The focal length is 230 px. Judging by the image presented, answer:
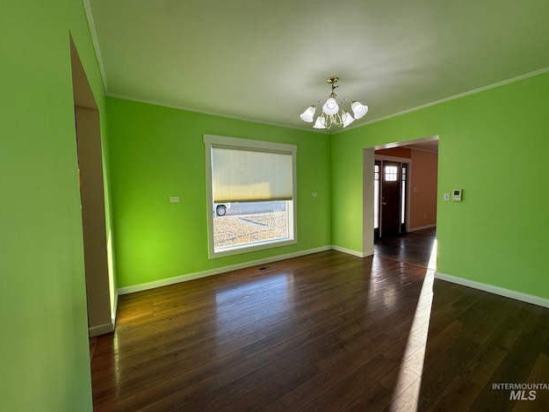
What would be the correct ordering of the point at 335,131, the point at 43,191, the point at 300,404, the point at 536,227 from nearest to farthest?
the point at 43,191, the point at 300,404, the point at 536,227, the point at 335,131

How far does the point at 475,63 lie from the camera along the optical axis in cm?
223

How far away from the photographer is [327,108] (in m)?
2.30

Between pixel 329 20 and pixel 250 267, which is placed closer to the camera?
pixel 329 20

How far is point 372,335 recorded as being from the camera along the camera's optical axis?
6.89ft

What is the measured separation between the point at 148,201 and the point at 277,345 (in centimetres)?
241

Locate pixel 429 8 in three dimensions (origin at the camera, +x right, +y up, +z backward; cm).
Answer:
(106, 135, -155)

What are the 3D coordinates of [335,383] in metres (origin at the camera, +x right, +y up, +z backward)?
(0.42, -1.23, -1.60)

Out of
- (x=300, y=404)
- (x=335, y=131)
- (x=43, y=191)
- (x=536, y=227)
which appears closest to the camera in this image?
(x=43, y=191)

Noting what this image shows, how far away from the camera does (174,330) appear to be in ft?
7.34

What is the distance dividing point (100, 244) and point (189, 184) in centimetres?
144

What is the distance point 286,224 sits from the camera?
4.53 meters

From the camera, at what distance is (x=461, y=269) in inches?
122

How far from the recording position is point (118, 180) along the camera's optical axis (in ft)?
9.54

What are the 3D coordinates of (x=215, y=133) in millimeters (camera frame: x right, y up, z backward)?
(-901, 1107, -3533)

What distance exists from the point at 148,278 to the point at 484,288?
4.38 metres

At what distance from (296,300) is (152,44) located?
9.56ft

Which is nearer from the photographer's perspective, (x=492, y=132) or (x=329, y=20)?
(x=329, y=20)

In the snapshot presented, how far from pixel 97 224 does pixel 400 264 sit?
4300 millimetres

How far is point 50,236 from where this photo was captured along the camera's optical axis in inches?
32.2

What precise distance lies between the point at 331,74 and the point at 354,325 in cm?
256

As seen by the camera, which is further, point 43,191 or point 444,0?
point 444,0

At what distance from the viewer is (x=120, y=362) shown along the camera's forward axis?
6.05 ft
